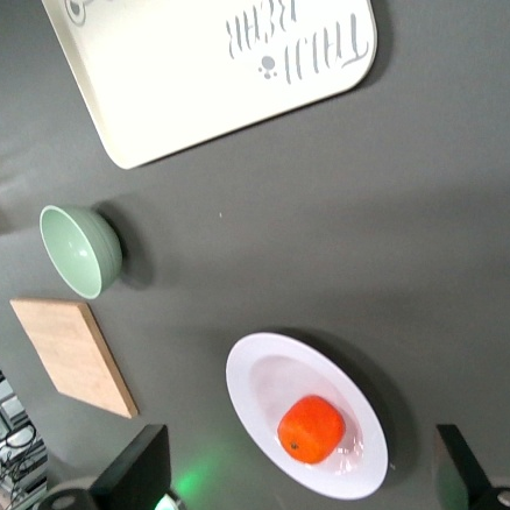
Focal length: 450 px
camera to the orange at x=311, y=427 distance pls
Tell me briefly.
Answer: The estimated depth of the orange at x=311, y=427 from the camera is 0.473m.
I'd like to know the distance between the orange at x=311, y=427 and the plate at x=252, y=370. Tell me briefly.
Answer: The direct distance between the orange at x=311, y=427 and the plate at x=252, y=370 works out to 0.102m.
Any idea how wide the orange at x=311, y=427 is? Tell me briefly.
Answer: The estimated width of the orange at x=311, y=427 is 0.070m.
